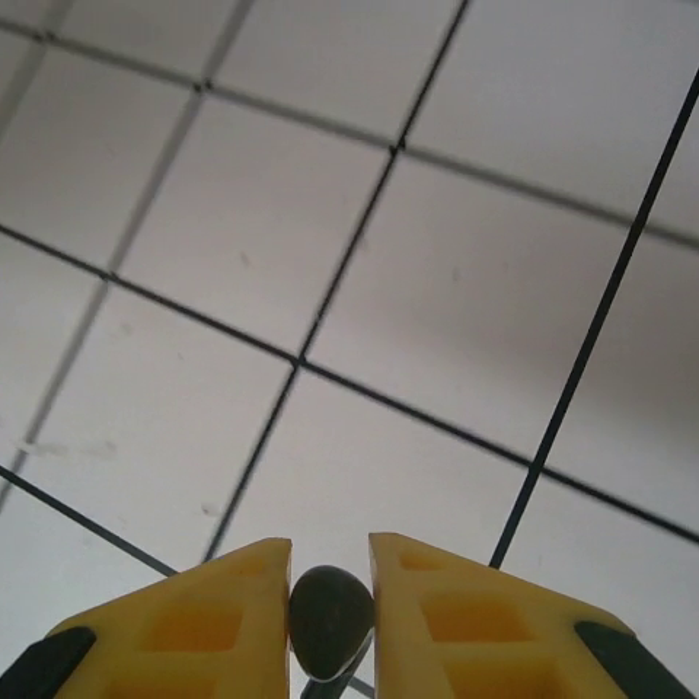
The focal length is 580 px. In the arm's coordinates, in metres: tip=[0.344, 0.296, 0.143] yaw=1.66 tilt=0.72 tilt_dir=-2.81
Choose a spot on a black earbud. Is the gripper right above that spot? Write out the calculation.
Black earbud: pixel (331, 618)
Where the gripper would land: (329, 567)
Gap right in the picture: about 0.000 m
Gap up in the picture: about -0.007 m
Picture right, in the arm's axes = (cos(yaw), sin(yaw)) = (cos(1.66), sin(1.66)) = (-0.089, 0.996)
Picture up, in the arm's axes = (-sin(yaw), cos(yaw)) = (-0.996, -0.089)
Move = gap right * picture right + gap up * picture up = 0.000 * (-0.089, 0.996) + (-0.007) * (-0.996, -0.089) = (0.007, 0.001) m
Goal = tip + move = (0.344, 0.296) + (0.007, 0.001) = (0.351, 0.297) m
Distance to move = sqrt(0.007^2 + 0.001^2) = 0.007 m
Lined up (within 0.02 m)? 0.007 < 0.02, so yes
